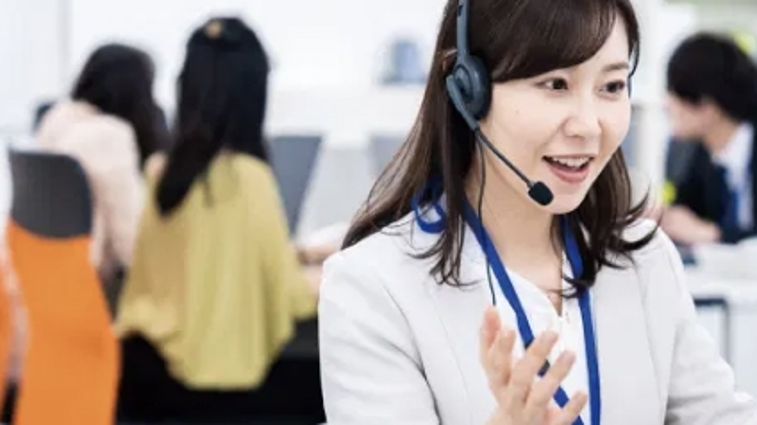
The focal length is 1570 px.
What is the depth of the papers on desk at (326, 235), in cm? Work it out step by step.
Edges: (298, 238), (344, 237)
True span ≈ 10.7 cm
Apparent span = √((344 − 298)² + (238 − 237)²) = 46 px
Depth = focal length × true span ÷ apparent span = 1570 × 10.7 ÷ 46 = 365.2 cm
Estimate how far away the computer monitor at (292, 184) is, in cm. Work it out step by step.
Edges: (291, 135), (293, 233)
True span ≈ 23.8 cm
Apparent span = √((293 − 291)² + (233 − 135)²) = 98 px
Depth = focal length × true span ÷ apparent span = 1570 × 23.8 ÷ 98 = 381.3 cm
